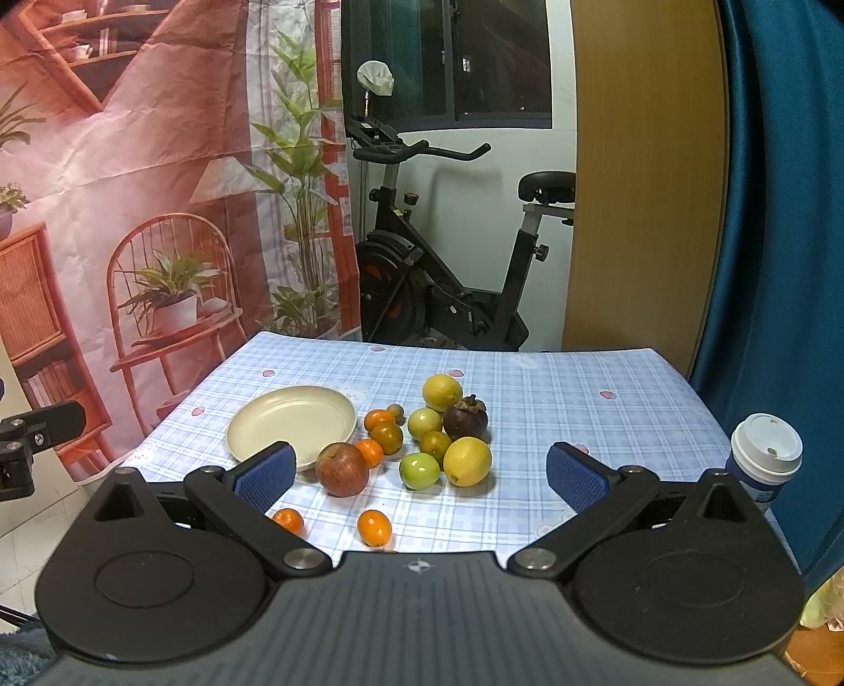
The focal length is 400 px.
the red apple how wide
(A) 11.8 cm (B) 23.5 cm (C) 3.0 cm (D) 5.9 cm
(D)

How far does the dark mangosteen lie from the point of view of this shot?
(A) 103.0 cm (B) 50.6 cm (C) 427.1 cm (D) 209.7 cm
(B)

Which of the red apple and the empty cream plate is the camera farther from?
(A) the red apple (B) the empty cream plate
(B)

